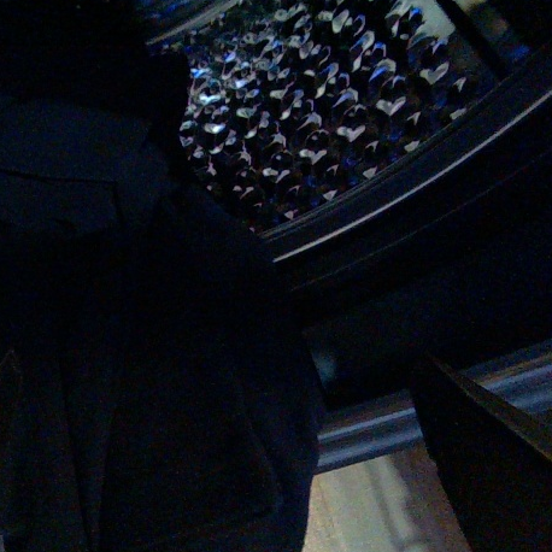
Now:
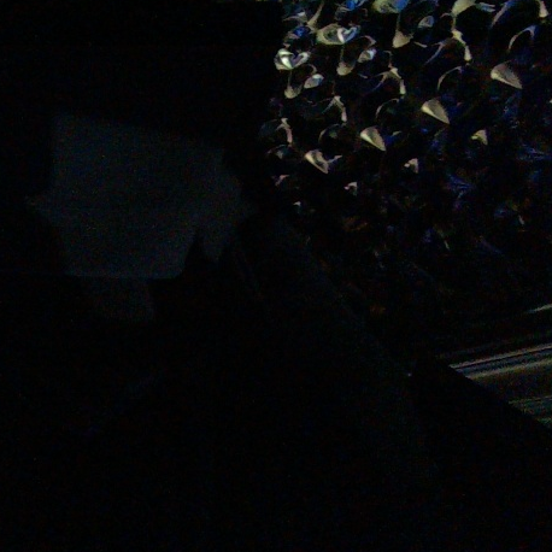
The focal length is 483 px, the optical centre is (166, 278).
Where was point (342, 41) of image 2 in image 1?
[237, 87]
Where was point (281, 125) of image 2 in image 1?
[200, 139]
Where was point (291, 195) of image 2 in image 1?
[207, 181]
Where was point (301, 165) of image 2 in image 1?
[214, 162]
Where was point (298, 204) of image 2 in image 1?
[212, 186]
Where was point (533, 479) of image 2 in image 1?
on the gripper
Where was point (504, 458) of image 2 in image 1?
on the gripper
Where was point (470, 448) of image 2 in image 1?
on the gripper
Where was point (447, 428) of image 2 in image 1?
on the gripper
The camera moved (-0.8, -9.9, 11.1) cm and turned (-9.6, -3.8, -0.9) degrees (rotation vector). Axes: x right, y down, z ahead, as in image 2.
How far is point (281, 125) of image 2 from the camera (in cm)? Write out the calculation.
Match in image 1: (200, 139)
Lens distortion: small
Without the rotation = (200, 139) rotated by (9.6, 3.8, 0.9) degrees = (239, 45)
Disparity in y = 45 - 125 = -80 px
Pixels from centre = 45 - 278 = -233 px
Depth = (focal length * move down - pixels from centre * move ahead) / disparity = (483 * (-9.9) - (-233) * 11.1) / (-80) = (-4781.7 - (-2586.3)) / (-80) = -2195.4 / (-80) = 27.4 cm
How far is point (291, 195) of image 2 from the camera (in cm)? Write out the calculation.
Match in image 1: (207, 181)
Lens distortion: small
Without the rotation = (207, 181) rotated by (9.6, 3.8, 0.9) degrees = (245, 93)
Disparity in y = 93 - 195 = -102 px
Pixels from centre = 93 - 278 = -185 px
Depth = (focal length * move down - pixels from centre * move ahead) / disparity = (483 * (-9.9) - (-185) * 11.1) / (-102) = (-4781.7 - (-2053.5)) / (-102) = -2728.2 / (-102) = 26.7 cm
